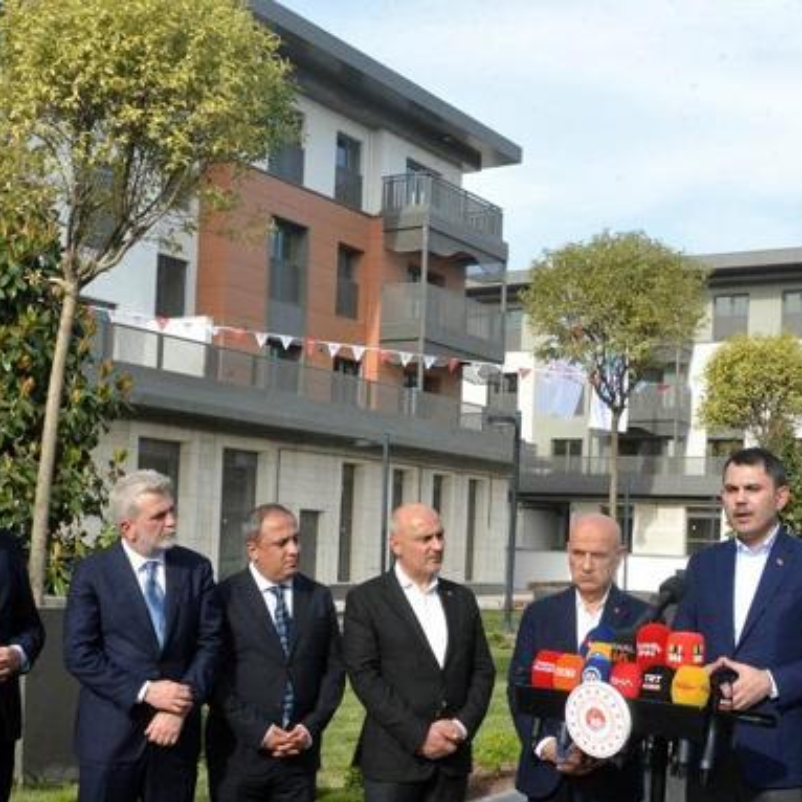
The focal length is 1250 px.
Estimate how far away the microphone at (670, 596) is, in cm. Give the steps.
Edges: (678, 570), (661, 622)
Physical span across the view ≈ 15.2 cm
Apparent span = √((678 − 661)² + (622 − 570)²) = 55 px
Depth = focal length × physical span ÷ apparent span = 1250 × 15.2 ÷ 55 = 345.5 cm
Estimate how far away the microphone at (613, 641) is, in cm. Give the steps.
Edges: (582, 645), (634, 645)
Physical span across the view ≈ 14.8 cm
Apparent span = 634 − 582 = 52 px
Depth = focal length × physical span ÷ apparent span = 1250 × 14.8 ÷ 52 = 355.8 cm
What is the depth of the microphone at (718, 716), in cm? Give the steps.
Edges: (727, 666), (703, 776)
Physical span across the view ≈ 32.0 cm
Apparent span = √((727 − 703)² + (776 − 666)²) = 113 px
Depth = focal length × physical span ÷ apparent span = 1250 × 32.0 ÷ 113 = 354.0 cm
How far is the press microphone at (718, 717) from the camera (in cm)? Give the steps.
Edges: (727, 667), (701, 774)
Physical span across the view ≈ 31.7 cm
Apparent span = √((727 − 701)² + (774 − 667)²) = 110 px
Depth = focal length × physical span ÷ apparent span = 1250 × 31.7 ÷ 110 = 360.2 cm
